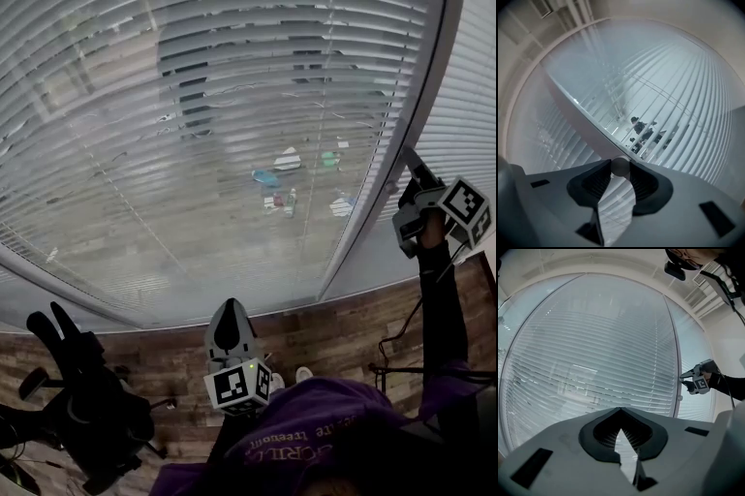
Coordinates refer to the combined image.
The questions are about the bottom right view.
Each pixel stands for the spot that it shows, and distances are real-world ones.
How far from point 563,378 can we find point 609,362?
180mm

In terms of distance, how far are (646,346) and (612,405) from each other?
0.30 metres

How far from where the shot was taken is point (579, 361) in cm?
24.2

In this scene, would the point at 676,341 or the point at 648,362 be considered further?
the point at 676,341

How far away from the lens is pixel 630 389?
10.92 inches

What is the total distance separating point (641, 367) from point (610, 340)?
17.7 centimetres

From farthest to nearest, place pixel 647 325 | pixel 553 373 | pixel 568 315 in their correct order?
1. pixel 647 325
2. pixel 568 315
3. pixel 553 373

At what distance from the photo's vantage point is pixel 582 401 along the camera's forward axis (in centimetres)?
22.4

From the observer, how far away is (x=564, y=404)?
20.3 cm

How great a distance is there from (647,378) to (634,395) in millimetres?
94

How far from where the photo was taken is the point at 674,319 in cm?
51.0

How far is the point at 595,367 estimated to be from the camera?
0.837 ft

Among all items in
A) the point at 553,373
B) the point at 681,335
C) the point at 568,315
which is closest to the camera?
the point at 553,373

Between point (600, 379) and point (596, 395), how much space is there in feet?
0.18

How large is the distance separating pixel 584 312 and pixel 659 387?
0.54 m

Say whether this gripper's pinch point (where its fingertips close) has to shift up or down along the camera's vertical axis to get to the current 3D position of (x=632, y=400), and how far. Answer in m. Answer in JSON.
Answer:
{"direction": "down", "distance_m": 0.058}

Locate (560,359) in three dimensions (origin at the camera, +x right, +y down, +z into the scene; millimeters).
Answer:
(-232, -48, 222)

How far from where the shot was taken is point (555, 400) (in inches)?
7.65

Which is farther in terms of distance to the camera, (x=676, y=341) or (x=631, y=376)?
(x=676, y=341)

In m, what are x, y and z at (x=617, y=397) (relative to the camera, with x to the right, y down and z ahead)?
(-0.013, 0.092, 0.259)

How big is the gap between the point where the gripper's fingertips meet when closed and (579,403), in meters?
0.19

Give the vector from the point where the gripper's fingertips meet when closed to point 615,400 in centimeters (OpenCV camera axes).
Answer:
(-2.3, 4.9, 14.5)

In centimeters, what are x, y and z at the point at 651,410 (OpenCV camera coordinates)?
(13.1, 16.9, 28.8)

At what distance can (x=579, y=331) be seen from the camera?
0.857 feet

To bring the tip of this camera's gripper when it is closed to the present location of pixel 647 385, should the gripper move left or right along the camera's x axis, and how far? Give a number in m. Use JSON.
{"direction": "right", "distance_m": 0.107}

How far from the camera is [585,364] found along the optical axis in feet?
0.81

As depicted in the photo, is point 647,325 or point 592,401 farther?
point 647,325
